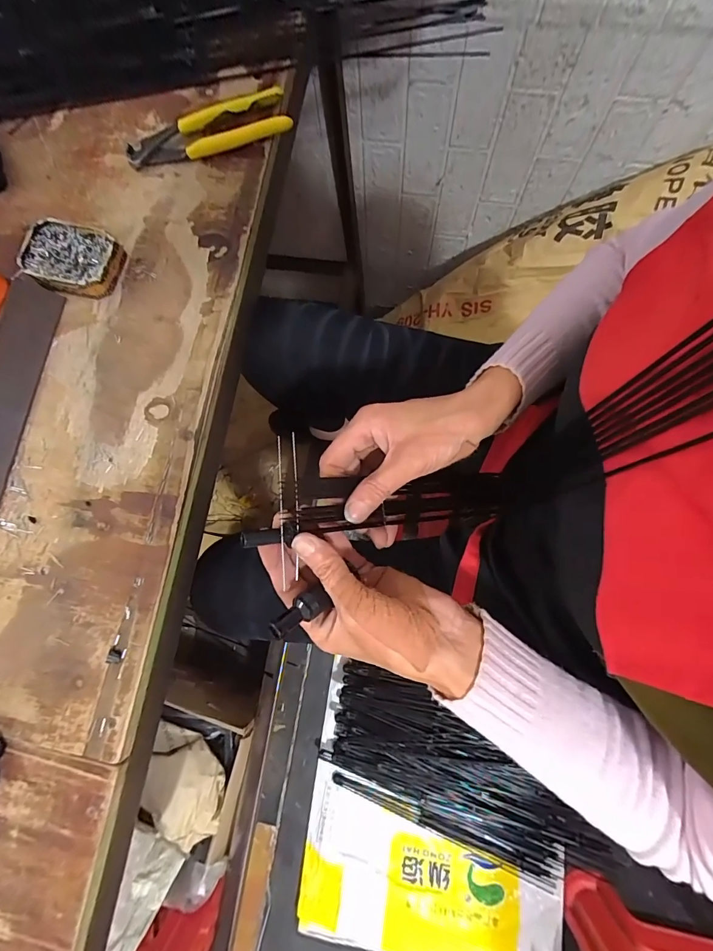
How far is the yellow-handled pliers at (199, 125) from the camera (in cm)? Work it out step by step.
Edges: (125, 154), (281, 101)
True size across the line of sight ~ 16.2 cm
Apparent size = sqrt((281 - 125)**2 + (154 - 101)**2) = 165 px
Focal length ~ 390 px
Depth = focal length * true size / apparent size = 390 * 16.2 / 165 = 38.3 cm
